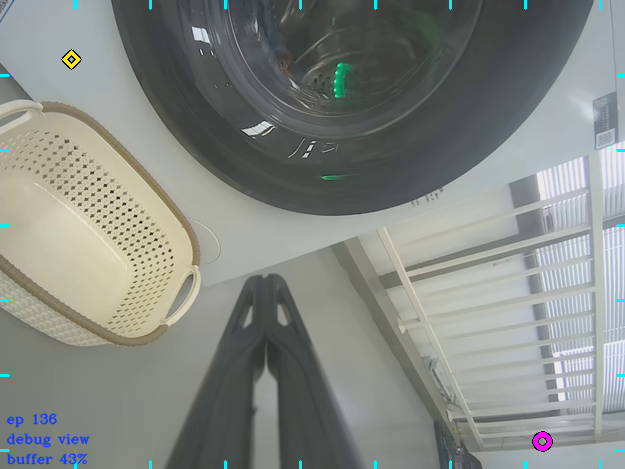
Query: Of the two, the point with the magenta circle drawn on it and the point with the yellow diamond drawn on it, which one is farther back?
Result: The point with the magenta circle drawn on it
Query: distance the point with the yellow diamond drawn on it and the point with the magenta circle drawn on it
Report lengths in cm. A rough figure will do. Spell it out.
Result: Three hundred twenty-nine centimetres
